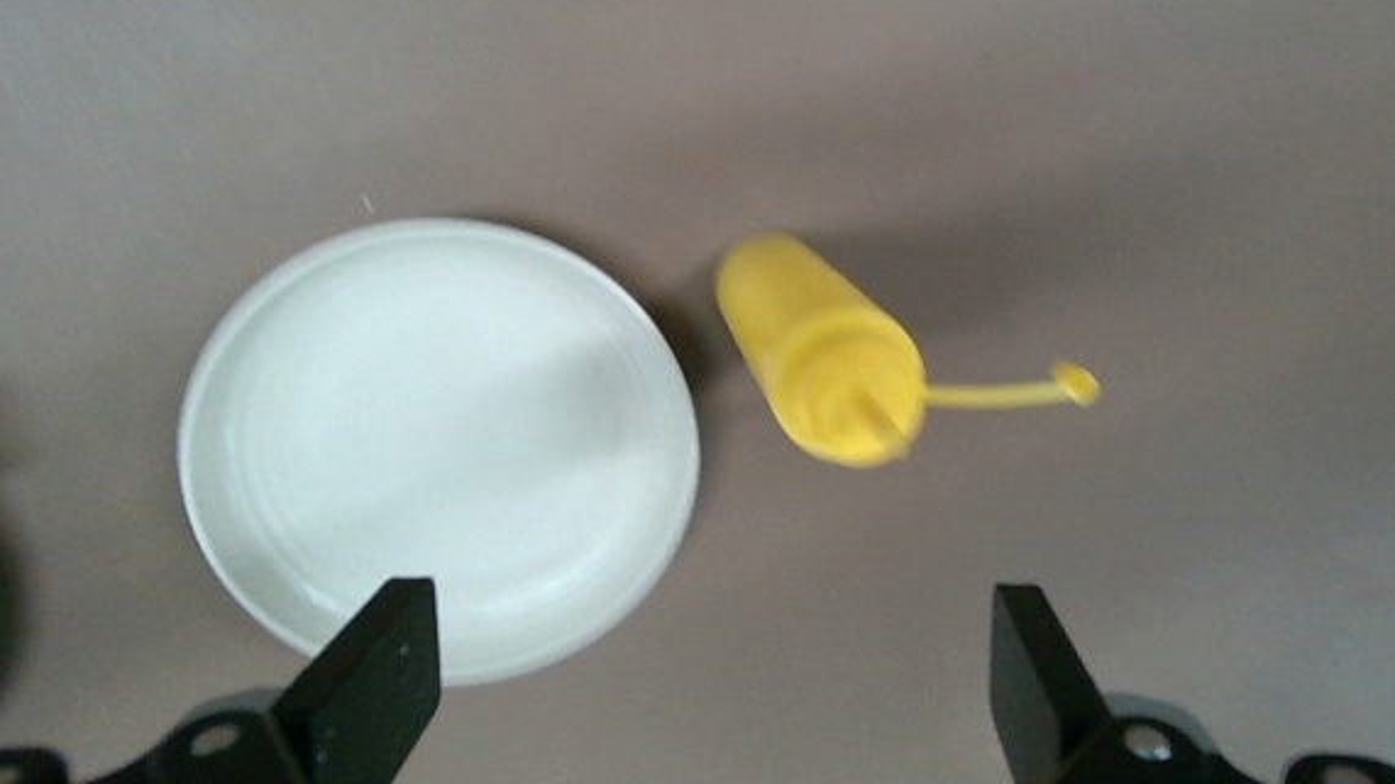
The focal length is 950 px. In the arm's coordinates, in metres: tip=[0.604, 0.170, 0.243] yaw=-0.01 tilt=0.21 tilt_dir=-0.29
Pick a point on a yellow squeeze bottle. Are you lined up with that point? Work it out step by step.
Yellow squeeze bottle: at (834, 365)
Going straight down, the gripper lands at: (642, 313)
Offset right in the picture ≈ 0.055 m
Offset up in the picture ≈ 0.003 m
Picture right, in the arm's axes = (cos(yaw), sin(yaw)) = (cos(-0.01), sin(-0.01)) = (1.000, -0.010)
Picture up, in the arm's axes = (-sin(yaw), cos(yaw)) = (0.010, 1.000)
Move = offset right × picture right + offset up × picture up = 0.055 × (1.000, -0.010) + 0.003 × (0.010, 1.000) = (0.055, 0.002) m
New position = tip + move = (0.604, 0.170) + (0.055, 0.002) = (0.659, 0.172) m
Length of the move = √(0.055² + 0.002²) = 0.055 m
Lined up (within 0.02 m)? 0.055 ≥ 0.02, so no
